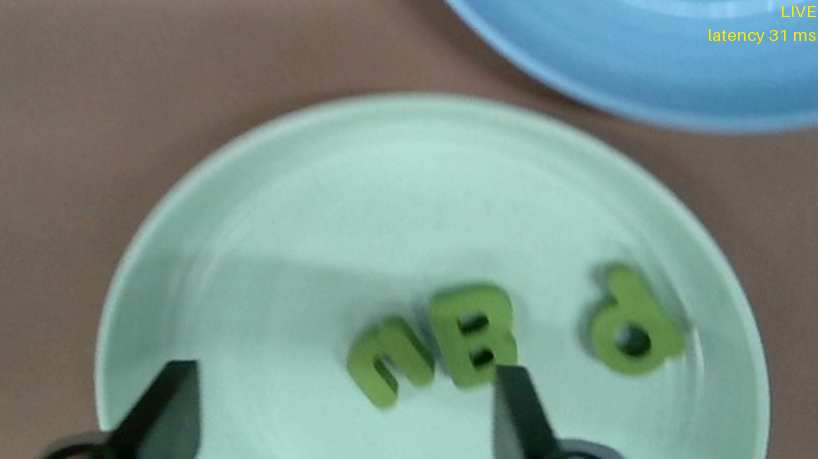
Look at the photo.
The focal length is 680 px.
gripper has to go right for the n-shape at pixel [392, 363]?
Yes.
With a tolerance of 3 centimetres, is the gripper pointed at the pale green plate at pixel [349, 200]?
No.
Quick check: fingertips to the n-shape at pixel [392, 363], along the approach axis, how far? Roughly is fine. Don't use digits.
Five centimetres.
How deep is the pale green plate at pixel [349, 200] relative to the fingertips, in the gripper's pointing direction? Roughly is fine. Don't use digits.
Five centimetres.
